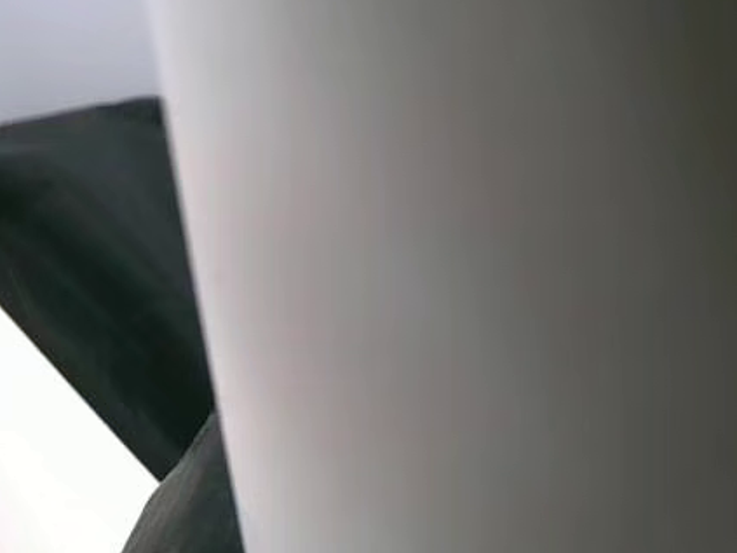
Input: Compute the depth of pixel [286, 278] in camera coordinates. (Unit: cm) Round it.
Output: Approx. 5 cm
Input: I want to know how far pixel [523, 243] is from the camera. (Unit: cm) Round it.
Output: Approx. 4 cm
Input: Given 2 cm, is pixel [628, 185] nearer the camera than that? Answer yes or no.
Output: No
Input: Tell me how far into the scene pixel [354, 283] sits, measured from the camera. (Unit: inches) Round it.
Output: Approx. 2 in
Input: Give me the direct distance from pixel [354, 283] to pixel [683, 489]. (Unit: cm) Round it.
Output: Approx. 3 cm
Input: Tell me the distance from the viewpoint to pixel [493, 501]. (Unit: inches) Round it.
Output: Approx. 2 in
